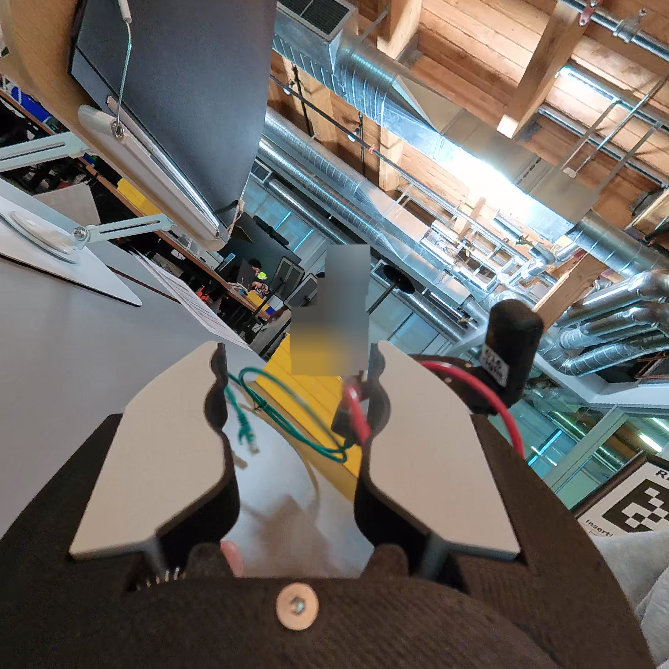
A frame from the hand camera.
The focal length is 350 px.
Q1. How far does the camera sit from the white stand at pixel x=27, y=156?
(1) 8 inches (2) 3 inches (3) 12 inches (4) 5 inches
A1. (3) 12 inches

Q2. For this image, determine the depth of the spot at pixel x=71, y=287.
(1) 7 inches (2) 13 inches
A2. (2) 13 inches

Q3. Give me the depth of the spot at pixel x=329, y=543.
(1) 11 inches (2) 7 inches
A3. (1) 11 inches

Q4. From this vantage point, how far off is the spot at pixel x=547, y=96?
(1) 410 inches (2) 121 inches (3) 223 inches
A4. (2) 121 inches

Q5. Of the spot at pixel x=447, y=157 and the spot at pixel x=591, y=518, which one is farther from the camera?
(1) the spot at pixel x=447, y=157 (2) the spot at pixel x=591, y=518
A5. (1) the spot at pixel x=447, y=157

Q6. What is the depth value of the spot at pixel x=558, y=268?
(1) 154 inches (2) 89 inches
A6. (1) 154 inches

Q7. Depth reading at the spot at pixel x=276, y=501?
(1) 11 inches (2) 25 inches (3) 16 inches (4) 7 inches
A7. (1) 11 inches

